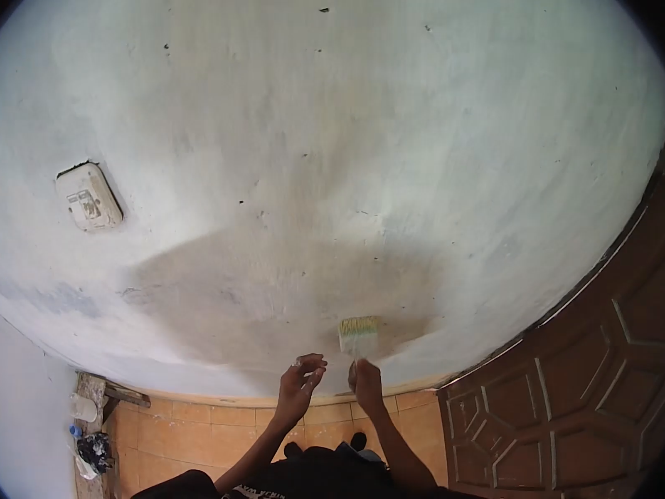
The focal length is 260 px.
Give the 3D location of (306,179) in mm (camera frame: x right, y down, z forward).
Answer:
(-22, -61, 217)

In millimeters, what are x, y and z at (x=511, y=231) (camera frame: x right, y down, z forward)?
(261, -28, 305)

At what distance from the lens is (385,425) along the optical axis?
0.412 meters

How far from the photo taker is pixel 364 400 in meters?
0.437

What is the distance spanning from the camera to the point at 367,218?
0.862 ft

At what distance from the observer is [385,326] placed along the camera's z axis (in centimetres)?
48.5

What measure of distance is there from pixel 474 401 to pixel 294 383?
113.3 centimetres

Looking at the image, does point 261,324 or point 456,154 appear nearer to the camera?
point 456,154

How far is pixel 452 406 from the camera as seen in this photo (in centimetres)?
117.6

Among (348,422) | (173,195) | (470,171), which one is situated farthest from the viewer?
(348,422)

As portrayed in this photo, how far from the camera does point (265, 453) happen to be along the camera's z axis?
1.125 ft

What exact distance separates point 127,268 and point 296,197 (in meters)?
0.258

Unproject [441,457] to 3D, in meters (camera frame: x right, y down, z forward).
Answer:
(0.705, 1.279, 1.092)

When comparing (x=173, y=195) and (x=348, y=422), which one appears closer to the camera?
(x=173, y=195)

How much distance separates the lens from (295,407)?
1.204ft

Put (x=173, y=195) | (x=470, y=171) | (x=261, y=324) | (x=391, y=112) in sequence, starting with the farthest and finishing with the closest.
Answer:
(x=261, y=324) > (x=470, y=171) > (x=173, y=195) > (x=391, y=112)

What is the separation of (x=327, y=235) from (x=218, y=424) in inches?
62.29

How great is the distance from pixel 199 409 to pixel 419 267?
1.684 metres

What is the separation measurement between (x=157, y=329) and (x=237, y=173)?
0.407 metres

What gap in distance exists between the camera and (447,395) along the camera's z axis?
1268 mm

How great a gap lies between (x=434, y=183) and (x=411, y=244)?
91 mm

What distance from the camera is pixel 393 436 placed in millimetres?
399
